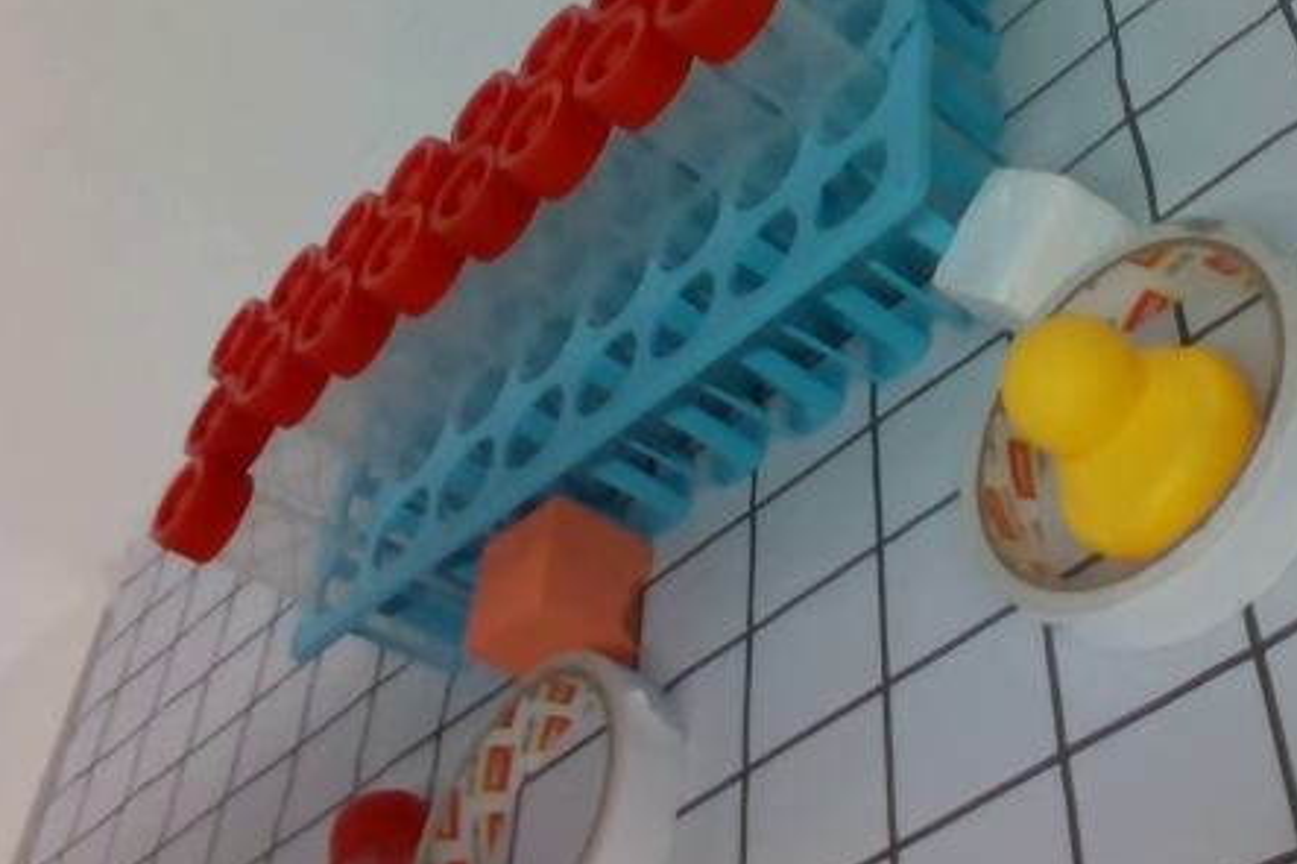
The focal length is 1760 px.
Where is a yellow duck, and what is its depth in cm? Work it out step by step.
Pixel: (1146, 429)
Endpoints: (1081, 314), (1194, 523)
Size in pixels = √((1194 - 1081)² + (523 - 314)²) = 238 px
True size ≈ 4.4 cm
Distance = focal length · true size / size in pixels = 1760 · 4.4 / 238 = 32.5 cm
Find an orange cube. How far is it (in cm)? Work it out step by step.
Pixel: (566, 575)
Endpoints: (477, 577), (639, 605)
Size in pixels = √((639 - 477)² + (605 - 577)²) = 164 px
True size ≈ 4.1 cm
Distance = focal length · true size / size in pixels = 1760 · 4.1 / 164 = 44.0 cm
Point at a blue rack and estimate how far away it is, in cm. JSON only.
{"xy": [736, 347], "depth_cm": 40.6}
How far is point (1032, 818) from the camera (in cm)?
32.4
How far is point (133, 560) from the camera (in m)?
0.816
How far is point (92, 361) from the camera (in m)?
0.734
